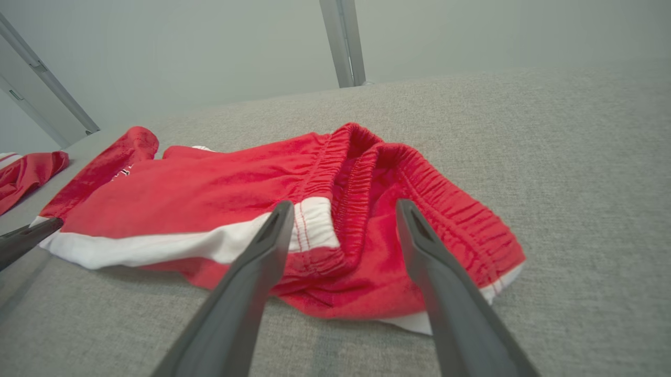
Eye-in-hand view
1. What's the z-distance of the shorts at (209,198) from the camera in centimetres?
Close to 13.6 centimeters.
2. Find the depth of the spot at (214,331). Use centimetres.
5.7 centimeters, roughly.
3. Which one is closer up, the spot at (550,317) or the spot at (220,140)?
The spot at (550,317) sits closer.
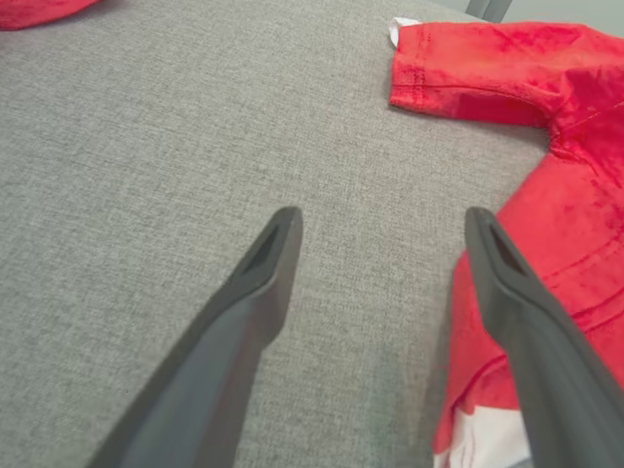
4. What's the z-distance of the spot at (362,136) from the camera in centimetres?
Close to 20.0 centimeters.
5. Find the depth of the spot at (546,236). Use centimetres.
16.9 centimeters, roughly.
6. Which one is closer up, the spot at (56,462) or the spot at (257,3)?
The spot at (56,462) sits closer.
